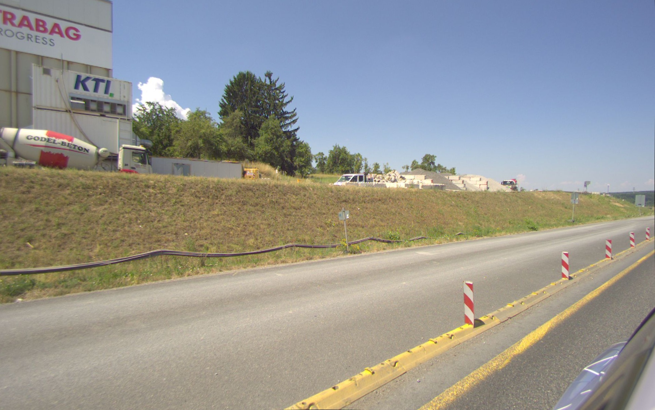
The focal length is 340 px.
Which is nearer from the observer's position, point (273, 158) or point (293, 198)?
point (293, 198)

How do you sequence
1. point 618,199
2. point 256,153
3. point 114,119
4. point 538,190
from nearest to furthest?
point 114,119
point 538,190
point 256,153
point 618,199

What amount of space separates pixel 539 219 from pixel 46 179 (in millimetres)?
30173

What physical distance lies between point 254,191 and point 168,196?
3.60m

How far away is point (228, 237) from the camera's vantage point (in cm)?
1150

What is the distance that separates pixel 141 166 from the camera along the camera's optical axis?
24077mm

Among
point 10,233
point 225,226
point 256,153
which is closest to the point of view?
point 10,233

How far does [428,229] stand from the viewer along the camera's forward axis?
1801 cm

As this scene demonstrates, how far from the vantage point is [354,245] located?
13.2m

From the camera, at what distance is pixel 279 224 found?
1325 centimetres

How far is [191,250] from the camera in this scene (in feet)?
33.0

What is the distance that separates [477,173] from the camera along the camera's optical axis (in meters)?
66.2

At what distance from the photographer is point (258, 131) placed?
6558 centimetres

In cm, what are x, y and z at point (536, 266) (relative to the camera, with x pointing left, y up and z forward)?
(-508, -149, 808)

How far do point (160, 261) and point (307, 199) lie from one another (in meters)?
7.92

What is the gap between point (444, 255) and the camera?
992cm

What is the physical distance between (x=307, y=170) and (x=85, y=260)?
206 feet

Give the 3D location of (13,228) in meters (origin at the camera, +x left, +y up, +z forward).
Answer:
(7.77, -0.66, 8.51)

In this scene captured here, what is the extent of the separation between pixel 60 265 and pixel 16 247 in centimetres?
119

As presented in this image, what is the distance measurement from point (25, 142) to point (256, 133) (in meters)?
52.5

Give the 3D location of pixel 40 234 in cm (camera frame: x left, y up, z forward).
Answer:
(725, -83, 868)

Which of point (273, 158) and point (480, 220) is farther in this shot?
point (273, 158)
